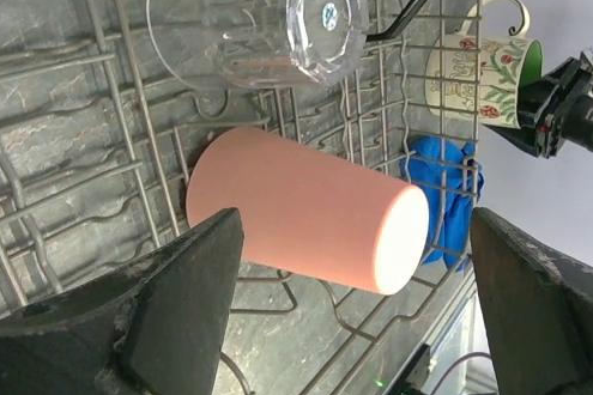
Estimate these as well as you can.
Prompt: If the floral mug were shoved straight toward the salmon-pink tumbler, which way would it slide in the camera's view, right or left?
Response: left

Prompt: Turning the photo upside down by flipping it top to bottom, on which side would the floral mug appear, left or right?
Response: right

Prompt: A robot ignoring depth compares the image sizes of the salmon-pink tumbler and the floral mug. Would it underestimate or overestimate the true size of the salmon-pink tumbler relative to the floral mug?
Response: overestimate

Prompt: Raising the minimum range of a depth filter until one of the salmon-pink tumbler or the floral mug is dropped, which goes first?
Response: the salmon-pink tumbler

